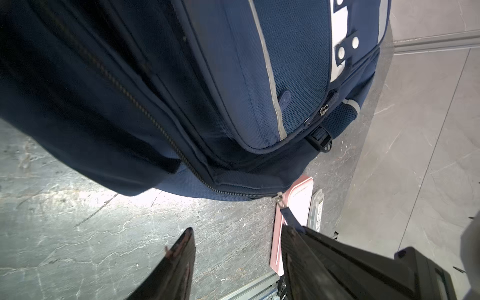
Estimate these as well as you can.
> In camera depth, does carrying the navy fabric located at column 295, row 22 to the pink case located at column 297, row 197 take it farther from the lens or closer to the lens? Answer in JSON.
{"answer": "farther"}
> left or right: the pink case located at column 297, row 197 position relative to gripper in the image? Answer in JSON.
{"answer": "right"}
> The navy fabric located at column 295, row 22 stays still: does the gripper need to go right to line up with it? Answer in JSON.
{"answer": true}
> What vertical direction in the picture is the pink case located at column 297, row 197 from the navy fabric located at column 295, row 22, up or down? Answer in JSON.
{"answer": "down"}
